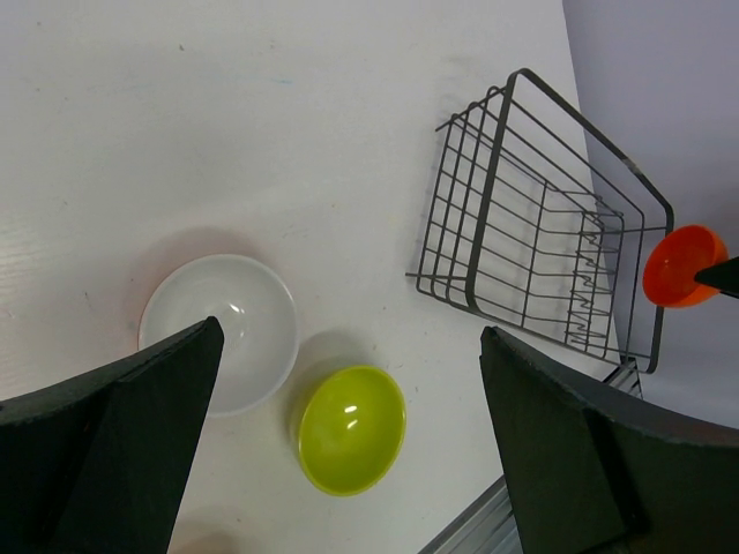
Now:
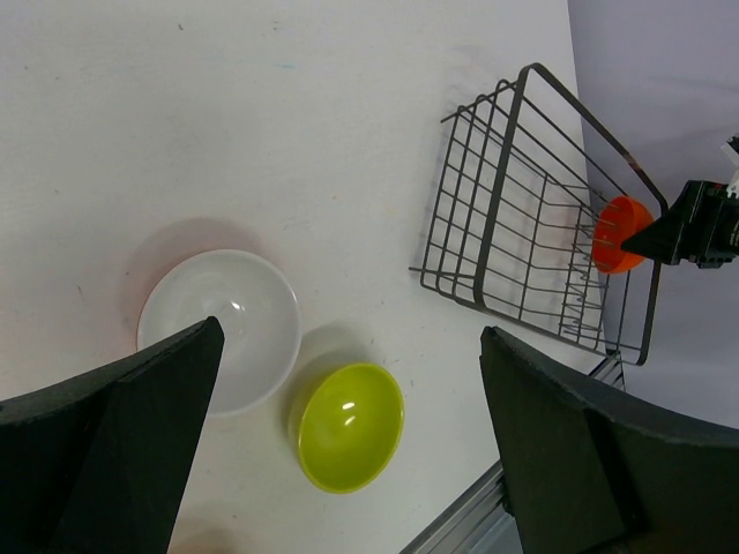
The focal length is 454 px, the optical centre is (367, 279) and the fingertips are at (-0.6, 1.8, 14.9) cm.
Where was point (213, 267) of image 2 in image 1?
[213, 271]
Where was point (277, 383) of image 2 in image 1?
[277, 384]
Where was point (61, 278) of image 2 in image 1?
[69, 285]
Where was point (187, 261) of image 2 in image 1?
[187, 265]
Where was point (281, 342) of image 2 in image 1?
[280, 344]
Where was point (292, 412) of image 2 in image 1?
[294, 415]
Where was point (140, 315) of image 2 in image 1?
[141, 317]
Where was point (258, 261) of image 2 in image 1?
[257, 266]
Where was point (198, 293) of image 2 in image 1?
[198, 297]
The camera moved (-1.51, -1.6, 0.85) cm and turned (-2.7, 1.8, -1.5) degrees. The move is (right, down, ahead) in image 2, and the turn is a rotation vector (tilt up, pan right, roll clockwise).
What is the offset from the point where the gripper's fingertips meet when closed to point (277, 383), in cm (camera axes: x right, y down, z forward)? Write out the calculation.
In image 1: (277, 384)
Lens distortion: small
Without the rotation = (277, 384) rotated by (2.7, -1.8, 1.5) degrees = (261, 360)
Disparity in y = 360 - 383 = -23 px
Pixels from centre = 360 - 279 = 81 px
Depth = (focal length * move down - pixels from centre * move ahead) / disparity = (454 * (-1.6) - 81 * 0.85) / (-23) = (-726.4 - 68.85) / (-23) = -795.25 / (-23) = 34.6 cm
Right of the camera = (x - centre x) * depth / focal length = (277 - 367) * 34.6 / 454 = -6.9 cm
Down from the camera = (y - centre y) * depth / focal length = (383 - 279) * 34.6 / 454 = 7.9 cm
Offset = (right, down, depth) - fingertips = (-6.9, 7.9, 34.6) - (-0.6, 1.8, 14.9) = (-6.3, 6.1, 19.7) cm
Between the fingers? no
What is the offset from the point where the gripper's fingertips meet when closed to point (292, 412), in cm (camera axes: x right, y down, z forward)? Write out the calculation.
In image 1: (294, 415)
Lens distortion: small
Without the rotation = (294, 415) rotated by (2.7, -1.8, 1.5) degrees = (277, 391)
Disparity in y = 391 - 412 = -21 px
Pixels from centre = 391 - 279 = 112 px
Depth = (focal length * move down - pixels from centre * move ahead) / disparity = (454 * (-1.6) - 112 * 0.85) / (-21) = (-726.4 - 95.2) / (-21) = -821.6 / (-21) = 39.1 cm
Right of the camera = (x - centre x) * depth / focal length = (292 - 367) * 39.1 / 454 = -6.5 cm
Down from the camera = (y - centre y) * depth / focal length = (412 - 279) * 39.1 / 454 = 11.5 cm
Offset = (right, down, depth) - fingertips = (-6.5, 11.5, 39.1) - (-0.6, 1.8, 14.9) = (-5.9, 9.7, 24.2) cm
Between the fingers? no
